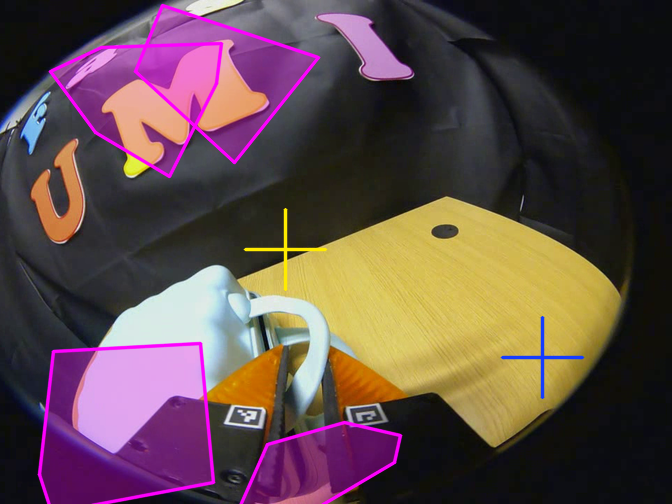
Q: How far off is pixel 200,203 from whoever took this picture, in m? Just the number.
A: 0.365
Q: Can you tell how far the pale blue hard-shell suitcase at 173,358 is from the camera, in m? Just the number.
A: 0.104
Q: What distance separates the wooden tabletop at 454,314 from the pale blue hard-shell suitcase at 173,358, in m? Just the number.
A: 0.287
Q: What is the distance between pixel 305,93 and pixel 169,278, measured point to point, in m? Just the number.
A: 0.553
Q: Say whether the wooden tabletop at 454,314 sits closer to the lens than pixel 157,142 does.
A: yes
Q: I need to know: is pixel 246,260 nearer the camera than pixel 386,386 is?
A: no
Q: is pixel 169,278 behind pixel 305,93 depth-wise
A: yes
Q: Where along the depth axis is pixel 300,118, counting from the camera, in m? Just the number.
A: 0.343
